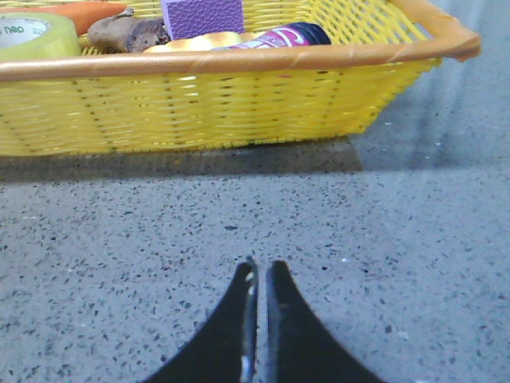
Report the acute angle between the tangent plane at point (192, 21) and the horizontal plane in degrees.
83°.
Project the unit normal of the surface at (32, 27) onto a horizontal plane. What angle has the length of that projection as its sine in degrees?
61°.
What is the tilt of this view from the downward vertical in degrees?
50°.
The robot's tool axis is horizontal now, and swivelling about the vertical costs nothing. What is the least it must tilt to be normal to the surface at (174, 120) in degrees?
26°.
